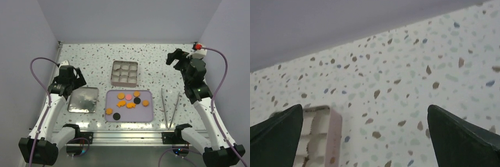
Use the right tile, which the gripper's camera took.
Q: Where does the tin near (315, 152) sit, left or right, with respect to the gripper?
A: left
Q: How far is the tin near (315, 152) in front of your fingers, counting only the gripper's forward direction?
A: 11 centimetres
